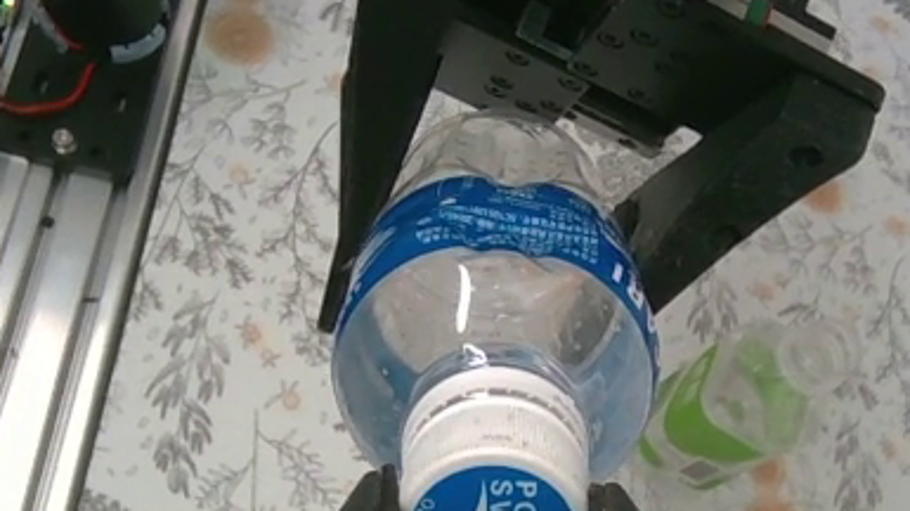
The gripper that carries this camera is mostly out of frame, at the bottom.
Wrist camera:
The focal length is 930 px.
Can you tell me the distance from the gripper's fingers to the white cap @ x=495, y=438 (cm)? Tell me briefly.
1.9 centimeters in a straight line.
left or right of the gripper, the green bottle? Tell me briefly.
Confirmed: right.
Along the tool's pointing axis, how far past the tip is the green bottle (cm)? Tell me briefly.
Close to 19.8 centimeters.
